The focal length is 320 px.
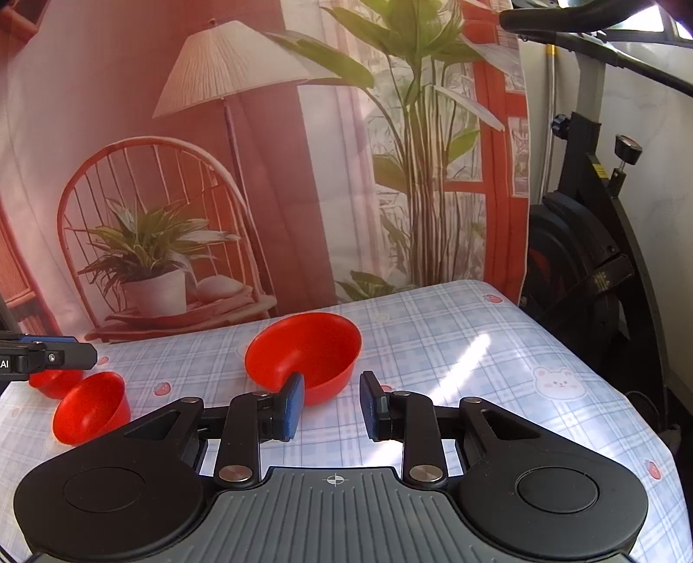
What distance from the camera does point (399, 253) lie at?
56.1 centimetres

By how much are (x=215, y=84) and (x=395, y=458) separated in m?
0.522

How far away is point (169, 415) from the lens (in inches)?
3.15

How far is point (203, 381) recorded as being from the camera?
37.2 centimetres

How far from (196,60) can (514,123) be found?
524mm

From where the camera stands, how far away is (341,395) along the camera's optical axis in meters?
0.321

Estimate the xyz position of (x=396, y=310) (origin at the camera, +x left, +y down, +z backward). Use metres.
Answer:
(-0.086, 0.012, -0.433)

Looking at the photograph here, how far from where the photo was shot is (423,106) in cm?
41.8

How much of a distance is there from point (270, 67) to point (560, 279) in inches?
26.59

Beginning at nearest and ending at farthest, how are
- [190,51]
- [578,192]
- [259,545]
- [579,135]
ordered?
[259,545]
[190,51]
[579,135]
[578,192]

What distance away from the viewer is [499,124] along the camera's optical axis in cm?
43.6

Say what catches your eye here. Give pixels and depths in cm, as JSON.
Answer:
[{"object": "tabletop", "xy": [476, 368], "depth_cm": 31.3}]

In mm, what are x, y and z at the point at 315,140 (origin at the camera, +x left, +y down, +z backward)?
(26, -242, -445)

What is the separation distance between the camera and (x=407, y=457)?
0.062 m

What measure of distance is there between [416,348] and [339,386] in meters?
0.113

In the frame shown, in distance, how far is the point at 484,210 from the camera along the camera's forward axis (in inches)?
20.04

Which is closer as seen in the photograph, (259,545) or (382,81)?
(259,545)

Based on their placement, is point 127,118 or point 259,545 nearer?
point 259,545
